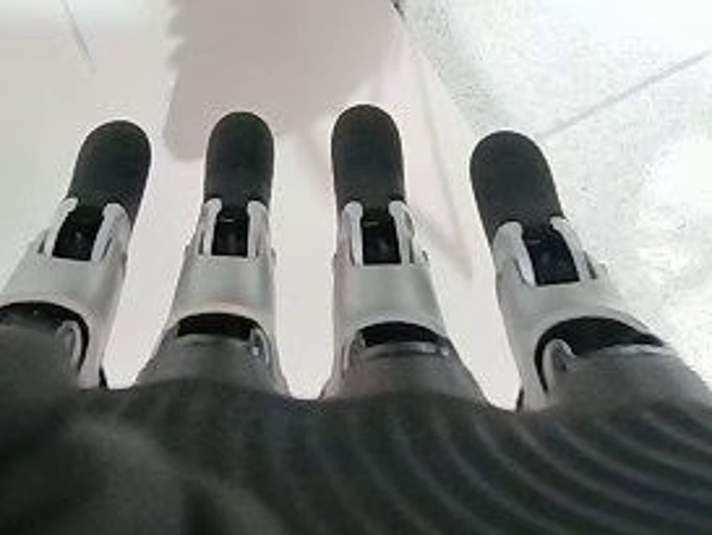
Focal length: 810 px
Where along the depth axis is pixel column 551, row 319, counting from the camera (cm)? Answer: Around 9.5 cm.
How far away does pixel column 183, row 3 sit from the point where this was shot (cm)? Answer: I'd estimate 24.9 cm.
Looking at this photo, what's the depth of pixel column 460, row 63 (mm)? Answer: 586 mm, roughly.
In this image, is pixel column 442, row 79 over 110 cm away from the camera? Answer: no
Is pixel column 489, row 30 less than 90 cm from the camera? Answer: yes
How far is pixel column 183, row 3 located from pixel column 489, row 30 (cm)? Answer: Approximately 37.0 cm.
